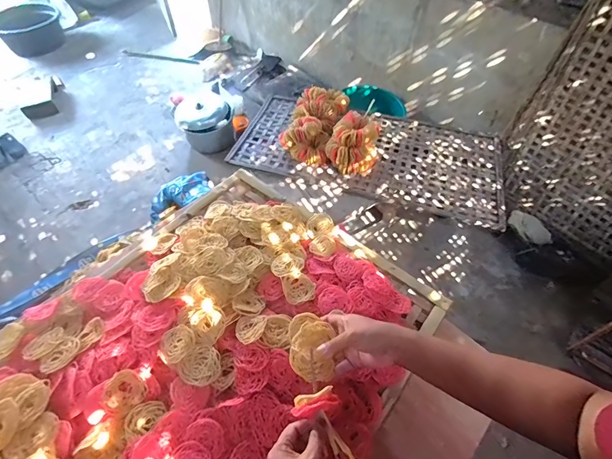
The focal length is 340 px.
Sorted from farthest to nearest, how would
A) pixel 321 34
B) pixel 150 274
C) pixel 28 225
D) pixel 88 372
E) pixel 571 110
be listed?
pixel 321 34, pixel 28 225, pixel 571 110, pixel 150 274, pixel 88 372

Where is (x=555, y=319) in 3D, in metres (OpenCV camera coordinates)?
(1.076, 0.388, 1.479)

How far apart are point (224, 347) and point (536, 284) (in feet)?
4.968

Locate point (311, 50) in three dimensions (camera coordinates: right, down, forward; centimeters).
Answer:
(3.6, -126.3, 242.0)

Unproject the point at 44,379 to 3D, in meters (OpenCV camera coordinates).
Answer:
(-0.436, 0.251, 0.571)

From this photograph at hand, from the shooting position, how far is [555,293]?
4.944 feet

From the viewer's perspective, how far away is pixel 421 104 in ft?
6.654

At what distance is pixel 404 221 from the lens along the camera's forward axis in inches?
69.63

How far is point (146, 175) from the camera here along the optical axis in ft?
6.700

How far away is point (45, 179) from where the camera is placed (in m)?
2.082

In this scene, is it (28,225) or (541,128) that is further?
(28,225)

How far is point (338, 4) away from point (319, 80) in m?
0.554

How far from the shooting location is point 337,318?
0.536m

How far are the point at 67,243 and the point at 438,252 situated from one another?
1.883 meters

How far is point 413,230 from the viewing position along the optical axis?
5.708 feet

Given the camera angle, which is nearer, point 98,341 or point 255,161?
point 98,341

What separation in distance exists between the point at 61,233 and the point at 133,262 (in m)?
1.398

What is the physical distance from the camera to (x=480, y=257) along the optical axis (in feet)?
5.395

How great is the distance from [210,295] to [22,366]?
34.5 centimetres

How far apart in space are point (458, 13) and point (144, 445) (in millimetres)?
2027

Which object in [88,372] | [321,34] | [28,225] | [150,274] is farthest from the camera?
[321,34]

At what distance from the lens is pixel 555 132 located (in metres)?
1.465

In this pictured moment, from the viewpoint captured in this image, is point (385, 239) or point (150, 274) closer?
point (150, 274)
